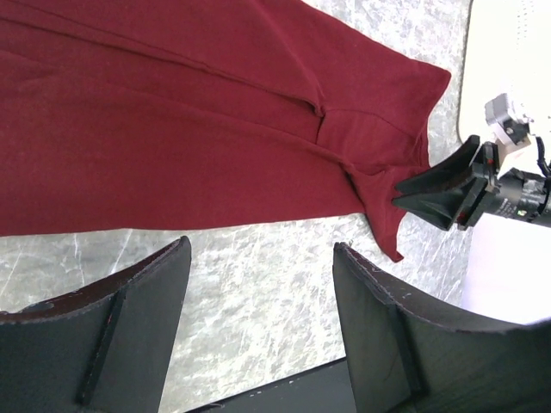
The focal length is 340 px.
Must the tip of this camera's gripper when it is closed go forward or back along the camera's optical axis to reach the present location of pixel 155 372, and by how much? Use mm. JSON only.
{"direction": "back", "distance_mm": 42}

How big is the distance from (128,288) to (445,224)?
435 millimetres

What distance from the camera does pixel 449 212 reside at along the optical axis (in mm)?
424

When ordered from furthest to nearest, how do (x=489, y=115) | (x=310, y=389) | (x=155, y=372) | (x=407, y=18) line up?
(x=407, y=18) → (x=310, y=389) → (x=489, y=115) → (x=155, y=372)

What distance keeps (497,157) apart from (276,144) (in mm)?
250

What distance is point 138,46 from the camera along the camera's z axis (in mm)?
267

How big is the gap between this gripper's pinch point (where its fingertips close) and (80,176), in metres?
0.18

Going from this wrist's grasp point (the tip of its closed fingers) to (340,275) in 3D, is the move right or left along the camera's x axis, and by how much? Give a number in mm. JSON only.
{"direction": "right", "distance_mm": 32}

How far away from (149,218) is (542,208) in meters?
0.42

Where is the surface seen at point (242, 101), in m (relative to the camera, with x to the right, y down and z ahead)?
(-0.032, -0.108, 0.337)

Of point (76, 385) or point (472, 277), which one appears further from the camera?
point (472, 277)

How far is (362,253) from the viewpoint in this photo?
0.50 meters

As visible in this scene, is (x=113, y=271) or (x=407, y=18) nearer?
(x=113, y=271)

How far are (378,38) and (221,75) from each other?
272mm

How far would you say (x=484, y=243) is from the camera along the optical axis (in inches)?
31.18

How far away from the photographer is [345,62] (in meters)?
0.42

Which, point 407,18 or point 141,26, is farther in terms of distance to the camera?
point 407,18

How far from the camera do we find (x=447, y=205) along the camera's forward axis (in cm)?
42.0

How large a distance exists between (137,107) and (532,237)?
82.5 centimetres

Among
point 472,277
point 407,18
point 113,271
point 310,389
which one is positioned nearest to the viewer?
point 113,271

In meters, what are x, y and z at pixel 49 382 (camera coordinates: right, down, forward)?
(-0.041, 0.032, 0.061)

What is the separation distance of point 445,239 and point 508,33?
0.47 meters

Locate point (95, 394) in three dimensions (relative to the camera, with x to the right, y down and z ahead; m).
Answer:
(-0.040, 0.041, 0.074)

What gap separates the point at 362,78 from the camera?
444 mm

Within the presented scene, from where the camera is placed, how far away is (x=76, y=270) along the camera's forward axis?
0.26m

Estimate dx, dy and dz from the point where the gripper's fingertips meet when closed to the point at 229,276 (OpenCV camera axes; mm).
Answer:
(-42, 54, 208)

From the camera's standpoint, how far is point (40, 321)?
0.06 metres
